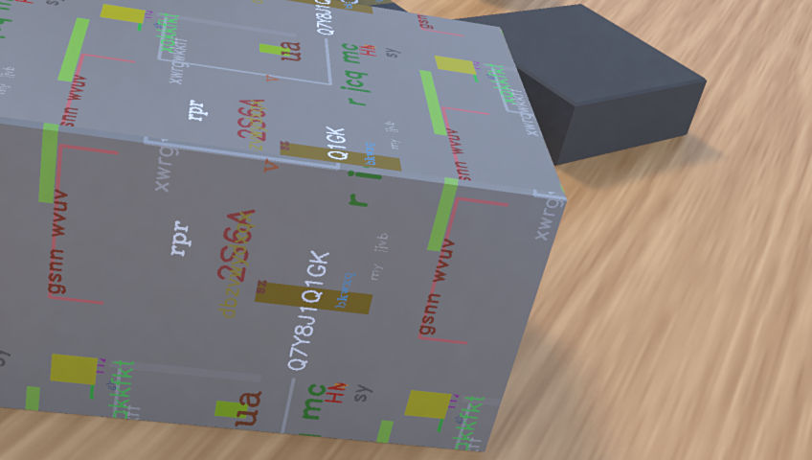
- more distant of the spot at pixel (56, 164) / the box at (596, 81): box at (596, 81)
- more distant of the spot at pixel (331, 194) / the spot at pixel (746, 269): spot at pixel (746, 269)
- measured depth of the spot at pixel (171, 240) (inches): 8.5
